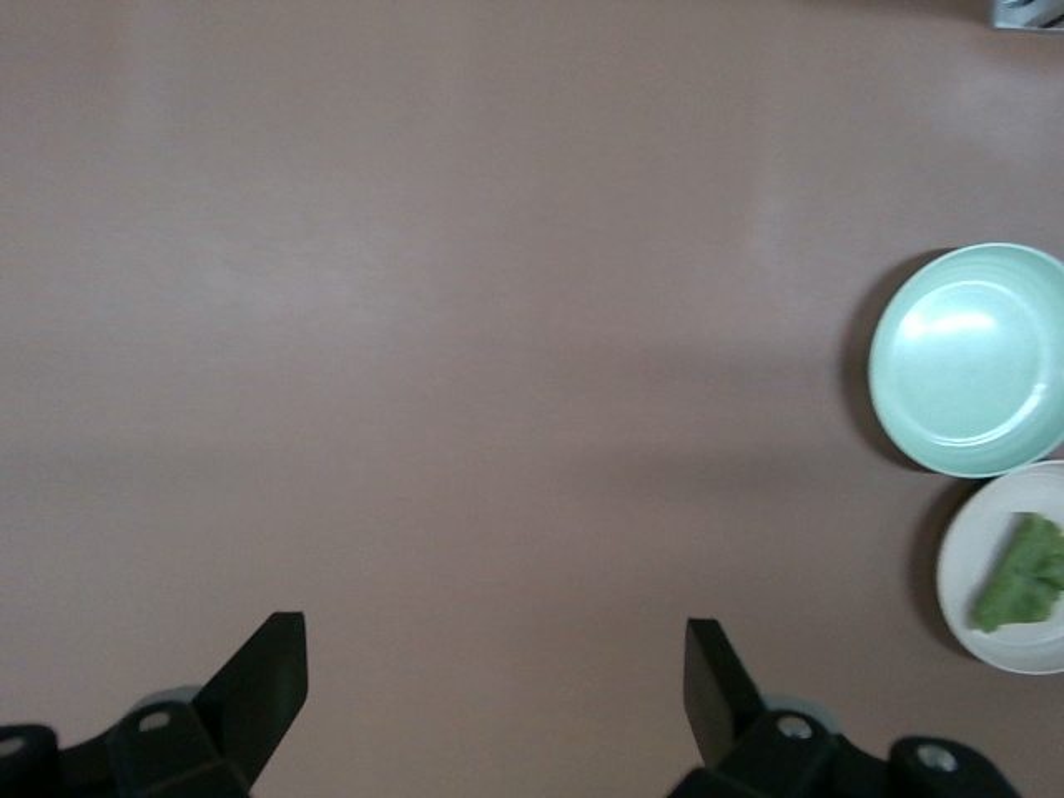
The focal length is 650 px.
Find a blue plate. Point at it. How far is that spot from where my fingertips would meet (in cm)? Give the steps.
Where the fingertips would meet: at (496, 649), depth: about 16.4 cm
Blue plate: at (966, 364), depth: about 55.8 cm
Forward = object depth - fingertip depth = 55.8 - 16.4 = 39.4 cm
Right of the fingertips: about 38.5 cm
Down from the fingertips: about -9.8 cm
Distance = sqrt(forward^2 + right^2 + down^2) = sqrt(39.4^2 + 38.5^2 + (-9.8)^2) = 56.0 cm
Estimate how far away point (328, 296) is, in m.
0.54
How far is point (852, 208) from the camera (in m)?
0.54
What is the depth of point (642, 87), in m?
0.53
